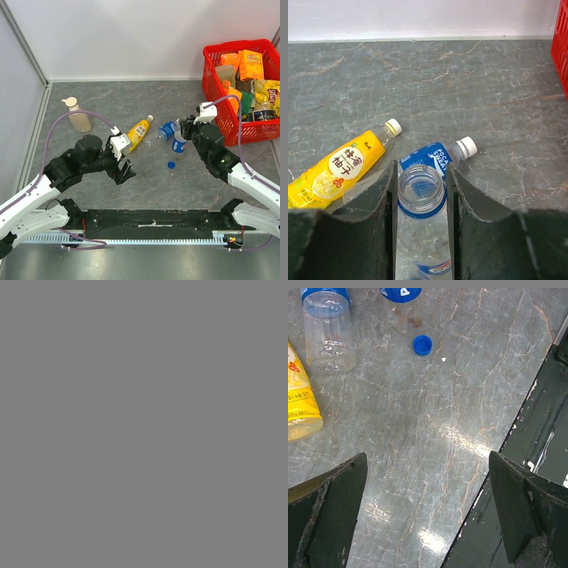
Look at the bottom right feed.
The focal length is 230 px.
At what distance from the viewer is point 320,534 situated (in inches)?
3.44

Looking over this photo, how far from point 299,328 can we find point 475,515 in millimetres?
396

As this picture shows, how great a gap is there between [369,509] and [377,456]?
76mm

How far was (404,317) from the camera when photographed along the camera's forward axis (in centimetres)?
37.9

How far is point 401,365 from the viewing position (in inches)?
14.37

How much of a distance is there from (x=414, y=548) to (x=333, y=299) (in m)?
0.364

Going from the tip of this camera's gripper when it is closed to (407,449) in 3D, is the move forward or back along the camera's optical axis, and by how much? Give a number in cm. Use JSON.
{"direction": "forward", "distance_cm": 19.6}

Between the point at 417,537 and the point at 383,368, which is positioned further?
the point at 383,368

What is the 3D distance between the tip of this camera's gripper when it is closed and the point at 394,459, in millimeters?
200

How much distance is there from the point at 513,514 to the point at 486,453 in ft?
0.847

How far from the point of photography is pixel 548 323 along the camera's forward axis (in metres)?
0.408

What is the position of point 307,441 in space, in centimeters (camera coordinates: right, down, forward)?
(-17.5, 1.9, 33.2)

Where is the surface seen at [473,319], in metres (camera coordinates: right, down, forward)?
(0.078, -0.187, 0.392)

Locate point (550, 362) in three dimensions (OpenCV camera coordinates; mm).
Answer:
(215, -114, 394)

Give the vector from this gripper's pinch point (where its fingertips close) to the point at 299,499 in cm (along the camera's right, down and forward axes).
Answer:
(-4.3, 0.4, -7.2)

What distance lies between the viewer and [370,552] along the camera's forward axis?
317 mm

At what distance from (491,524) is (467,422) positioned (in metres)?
0.157

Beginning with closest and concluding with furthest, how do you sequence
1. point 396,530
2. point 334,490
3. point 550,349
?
point 334,490 < point 396,530 < point 550,349

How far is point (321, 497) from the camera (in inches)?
3.45

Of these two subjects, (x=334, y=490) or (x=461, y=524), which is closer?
(x=334, y=490)

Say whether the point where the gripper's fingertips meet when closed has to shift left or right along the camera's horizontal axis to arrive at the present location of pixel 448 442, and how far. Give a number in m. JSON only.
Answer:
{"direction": "right", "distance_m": 0.032}

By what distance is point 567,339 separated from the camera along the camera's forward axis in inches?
15.63

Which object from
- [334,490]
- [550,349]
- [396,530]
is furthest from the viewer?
[550,349]

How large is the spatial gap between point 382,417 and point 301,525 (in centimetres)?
28.0

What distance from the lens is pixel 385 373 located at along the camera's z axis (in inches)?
14.17

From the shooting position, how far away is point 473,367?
14.88 inches

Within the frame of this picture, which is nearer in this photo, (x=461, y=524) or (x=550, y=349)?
(x=461, y=524)
